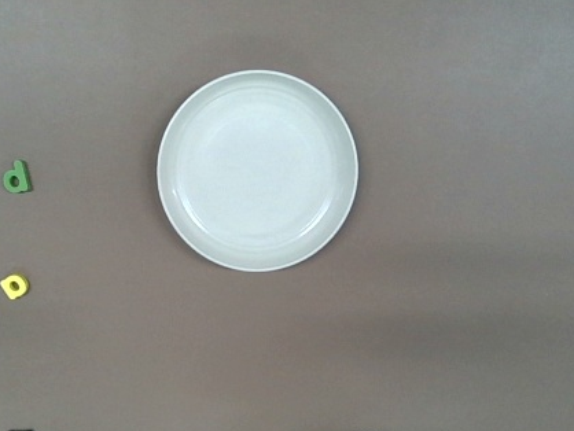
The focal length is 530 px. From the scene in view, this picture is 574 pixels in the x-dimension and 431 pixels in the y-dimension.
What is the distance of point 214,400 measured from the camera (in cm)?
59.5

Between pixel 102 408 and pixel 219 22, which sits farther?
pixel 102 408

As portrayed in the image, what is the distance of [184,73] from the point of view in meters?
0.528

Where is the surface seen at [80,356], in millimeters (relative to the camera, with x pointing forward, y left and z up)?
(573, 234, -159)

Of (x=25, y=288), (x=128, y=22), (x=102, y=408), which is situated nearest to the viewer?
(x=128, y=22)

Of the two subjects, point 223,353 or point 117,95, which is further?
point 223,353

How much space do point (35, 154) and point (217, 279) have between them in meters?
0.231

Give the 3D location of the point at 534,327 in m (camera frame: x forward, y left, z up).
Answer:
(0.608, -0.273, -0.125)

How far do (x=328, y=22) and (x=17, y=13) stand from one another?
0.303m

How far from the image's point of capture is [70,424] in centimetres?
58.8

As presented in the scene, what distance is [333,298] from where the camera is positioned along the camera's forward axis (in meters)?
0.583

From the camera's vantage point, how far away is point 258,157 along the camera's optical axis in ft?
1.784

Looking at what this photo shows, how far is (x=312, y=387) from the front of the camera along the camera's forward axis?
1.974ft

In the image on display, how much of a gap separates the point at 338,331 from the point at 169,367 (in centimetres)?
19.4

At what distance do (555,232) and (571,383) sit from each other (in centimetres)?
18.1

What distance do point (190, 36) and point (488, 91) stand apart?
29.9 cm

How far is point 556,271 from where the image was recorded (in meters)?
0.598

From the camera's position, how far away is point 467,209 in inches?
22.72

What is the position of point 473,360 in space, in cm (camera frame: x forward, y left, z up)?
(61.0, -20.8, -16.4)

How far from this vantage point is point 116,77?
1.716 feet

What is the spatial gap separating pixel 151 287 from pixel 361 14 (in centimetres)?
35.0

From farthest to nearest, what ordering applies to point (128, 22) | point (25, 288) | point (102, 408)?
point (102, 408) → point (25, 288) → point (128, 22)
